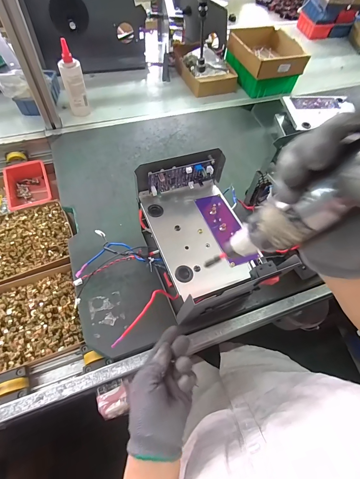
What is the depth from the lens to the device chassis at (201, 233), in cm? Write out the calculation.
Edges: (173, 157), (227, 302)
Real size across the view ~ 24.0 cm
Size in the image = sqrt((227 - 173)**2 + (302 - 157)**2) = 155 px
Focal length ~ 260 px
Depth = focal length * real size / size in the image = 260 * 24.0 / 155 = 40.3 cm
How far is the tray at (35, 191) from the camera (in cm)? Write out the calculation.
Edges: (5, 190), (48, 179)
Real size across the view ~ 11.6 cm
Size in the image = sqrt((48 - 5)**2 + (190 - 179)**2) = 44 px
Depth = focal length * real size / size in the image = 260 * 11.6 / 44 = 68.5 cm
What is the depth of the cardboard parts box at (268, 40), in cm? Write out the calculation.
Edges: (233, 55), (304, 50)
Real size across the view ~ 22.2 cm
Size in the image = sqrt((304 - 233)**2 + (55 - 50)**2) = 71 px
Depth = focal length * real size / size in the image = 260 * 22.2 / 71 = 81.3 cm
